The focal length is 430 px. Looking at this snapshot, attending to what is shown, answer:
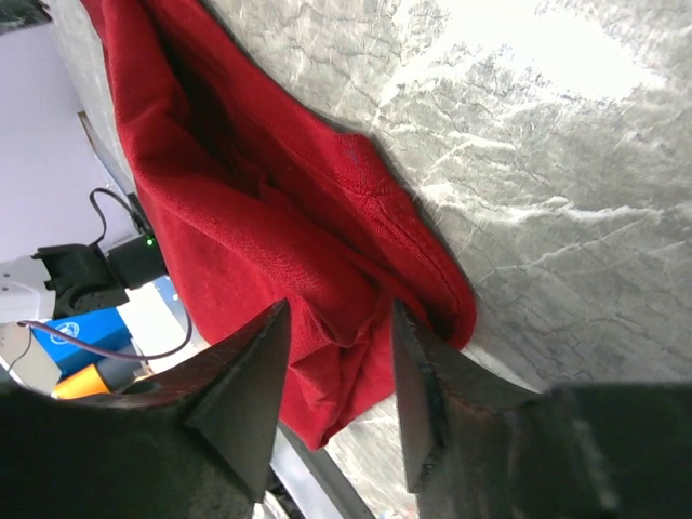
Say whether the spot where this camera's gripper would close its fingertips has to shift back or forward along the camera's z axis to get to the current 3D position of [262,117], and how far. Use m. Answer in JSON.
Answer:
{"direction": "forward", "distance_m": 0.024}

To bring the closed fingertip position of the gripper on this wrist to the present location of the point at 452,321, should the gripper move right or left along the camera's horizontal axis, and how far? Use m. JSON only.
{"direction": "right", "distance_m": 0.037}

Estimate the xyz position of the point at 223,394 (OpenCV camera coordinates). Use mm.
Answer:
(-23, 24, 75)

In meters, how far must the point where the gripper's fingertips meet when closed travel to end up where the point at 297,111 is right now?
0.07

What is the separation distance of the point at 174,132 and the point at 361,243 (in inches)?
3.82

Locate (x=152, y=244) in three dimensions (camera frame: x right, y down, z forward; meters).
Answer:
(-0.268, -0.017, 0.562)

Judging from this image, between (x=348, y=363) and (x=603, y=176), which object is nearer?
(x=603, y=176)

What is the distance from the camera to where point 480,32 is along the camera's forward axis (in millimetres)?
91

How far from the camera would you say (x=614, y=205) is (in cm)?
8.5

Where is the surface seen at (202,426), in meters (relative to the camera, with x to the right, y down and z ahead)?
(-0.023, 0.026, 0.065)

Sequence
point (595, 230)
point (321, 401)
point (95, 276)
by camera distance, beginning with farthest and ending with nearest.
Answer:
1. point (95, 276)
2. point (321, 401)
3. point (595, 230)

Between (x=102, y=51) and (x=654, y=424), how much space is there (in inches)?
18.10

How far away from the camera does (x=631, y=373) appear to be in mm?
100

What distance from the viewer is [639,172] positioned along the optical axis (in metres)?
0.08

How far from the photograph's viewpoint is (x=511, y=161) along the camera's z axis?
0.326ft

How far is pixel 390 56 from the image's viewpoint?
0.372ft

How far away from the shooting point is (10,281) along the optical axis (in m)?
0.46

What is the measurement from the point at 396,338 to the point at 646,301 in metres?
0.07

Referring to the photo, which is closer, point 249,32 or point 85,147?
point 249,32

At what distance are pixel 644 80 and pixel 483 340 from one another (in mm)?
88

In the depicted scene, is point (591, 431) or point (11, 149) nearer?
point (591, 431)

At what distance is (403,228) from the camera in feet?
0.44

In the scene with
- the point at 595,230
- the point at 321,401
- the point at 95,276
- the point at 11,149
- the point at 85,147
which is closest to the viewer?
the point at 595,230

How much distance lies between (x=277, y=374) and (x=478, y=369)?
0.198ft

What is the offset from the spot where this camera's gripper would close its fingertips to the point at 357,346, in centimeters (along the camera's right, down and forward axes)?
(0.7, 2.1, 4.1)

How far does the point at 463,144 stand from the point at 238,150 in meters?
0.12

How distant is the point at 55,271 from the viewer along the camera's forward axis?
493mm
